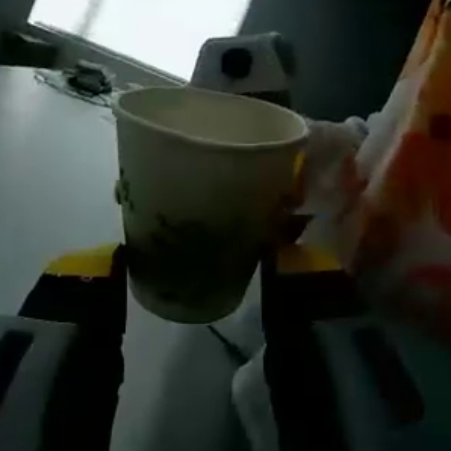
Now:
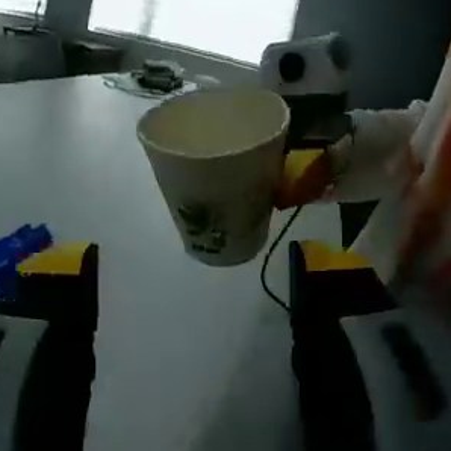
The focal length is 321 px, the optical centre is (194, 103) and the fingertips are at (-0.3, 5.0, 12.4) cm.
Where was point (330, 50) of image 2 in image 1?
[278, 47]
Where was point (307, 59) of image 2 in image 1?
[255, 54]
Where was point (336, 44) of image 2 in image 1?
[284, 43]
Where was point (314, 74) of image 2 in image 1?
[260, 70]
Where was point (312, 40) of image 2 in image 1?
[260, 36]
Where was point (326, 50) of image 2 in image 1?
[273, 46]
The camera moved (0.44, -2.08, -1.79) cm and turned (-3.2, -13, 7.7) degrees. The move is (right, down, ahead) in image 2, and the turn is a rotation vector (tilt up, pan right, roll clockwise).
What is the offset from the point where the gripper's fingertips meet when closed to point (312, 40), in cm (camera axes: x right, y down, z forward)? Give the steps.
In image 1: (260, 36)
Lens distortion: too large to triangulate
Estimated depth ≈ 25.6 cm
Right of the camera ≈ 10.1 cm
Down from the camera ≈ -5.4 cm
Offset = (right, down, depth) - fingertips = (10.1, -5.4, 25.6) - (-0.3, 5.0, 12.4) = (10.4, -10.4, 13.2) cm
Would the fingertips close on that exact spot? no
